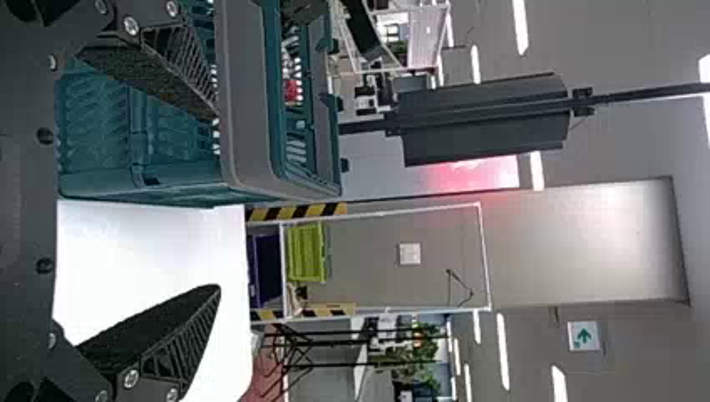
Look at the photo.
(1) Give me the direct distance from the spot at pixel (541, 357) to the spot at pixel (302, 247). [m] Number only.
Solution: 2.78
(2) which one is more distant the spot at pixel (302, 247) or the spot at pixel (397, 168)
Solution: spot at pixel (397, 168)
(3) is the spot at pixel (690, 62) closer than 4 meters to the camera
Yes or no?
Solution: Yes
(4) Camera distance of the spot at pixel (252, 223) (m)? Number only.
Solution: 2.17
(5) At what distance from the camera does the spot at pixel (536, 317) appear (m)? Number only.
Solution: 3.53
